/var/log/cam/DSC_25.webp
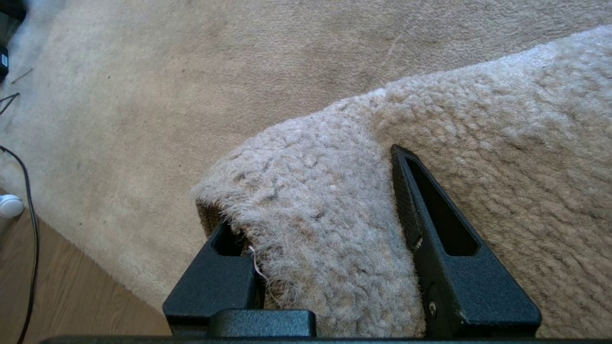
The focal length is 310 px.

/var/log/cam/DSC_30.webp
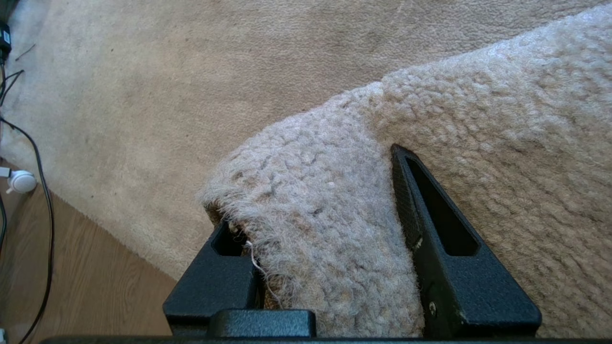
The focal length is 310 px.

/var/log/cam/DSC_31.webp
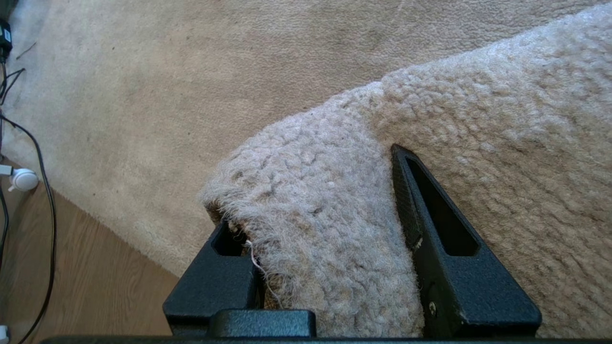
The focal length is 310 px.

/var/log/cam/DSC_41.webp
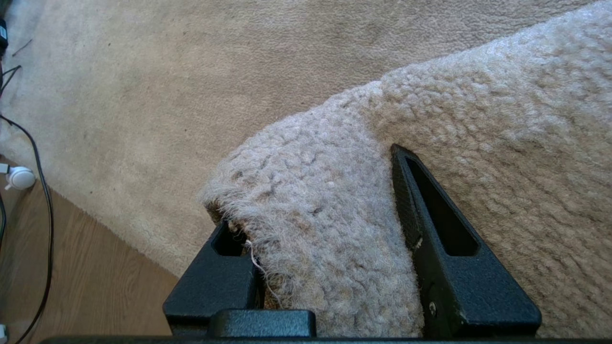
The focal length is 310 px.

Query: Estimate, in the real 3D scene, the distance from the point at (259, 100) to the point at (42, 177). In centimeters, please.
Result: 74 centimetres.
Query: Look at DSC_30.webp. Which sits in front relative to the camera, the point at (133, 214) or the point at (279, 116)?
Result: The point at (279, 116).
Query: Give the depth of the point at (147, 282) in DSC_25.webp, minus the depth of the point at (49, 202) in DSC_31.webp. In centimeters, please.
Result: -28 centimetres.
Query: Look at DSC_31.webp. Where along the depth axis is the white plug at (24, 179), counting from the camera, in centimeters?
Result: 83 centimetres.
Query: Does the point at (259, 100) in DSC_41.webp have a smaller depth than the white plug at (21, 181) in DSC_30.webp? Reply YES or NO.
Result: YES.
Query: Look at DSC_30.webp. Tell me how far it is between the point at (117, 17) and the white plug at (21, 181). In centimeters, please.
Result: 51 centimetres.
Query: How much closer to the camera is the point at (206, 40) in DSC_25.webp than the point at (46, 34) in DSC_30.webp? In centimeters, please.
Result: 41 centimetres.
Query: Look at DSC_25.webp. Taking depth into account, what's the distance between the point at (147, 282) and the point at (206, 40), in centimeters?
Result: 46 centimetres.
